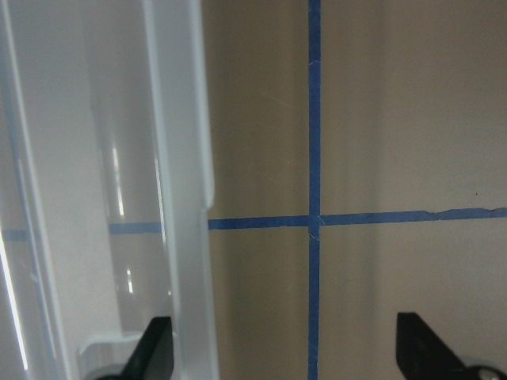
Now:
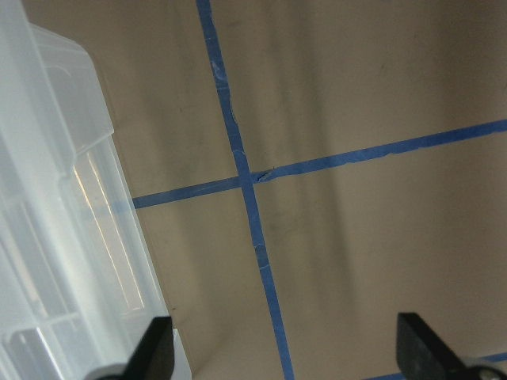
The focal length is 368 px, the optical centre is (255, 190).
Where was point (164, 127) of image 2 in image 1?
out of view
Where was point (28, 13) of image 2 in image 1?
out of view
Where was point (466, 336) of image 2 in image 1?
out of view
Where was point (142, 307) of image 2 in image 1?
out of view
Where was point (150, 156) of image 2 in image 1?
out of view
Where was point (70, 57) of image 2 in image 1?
out of view
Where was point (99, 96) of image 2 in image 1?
out of view
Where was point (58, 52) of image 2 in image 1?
out of view
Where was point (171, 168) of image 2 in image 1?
out of view
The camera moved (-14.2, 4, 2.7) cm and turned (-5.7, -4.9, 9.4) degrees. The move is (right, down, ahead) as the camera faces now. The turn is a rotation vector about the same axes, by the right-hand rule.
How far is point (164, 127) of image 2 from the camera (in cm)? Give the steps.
In image 1: out of view, so can't triangulate
Depth by eye ≈ 29.6 cm
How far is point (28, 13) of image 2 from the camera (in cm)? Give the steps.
In image 1: out of view, so can't triangulate
Depth by eye ≈ 26.8 cm
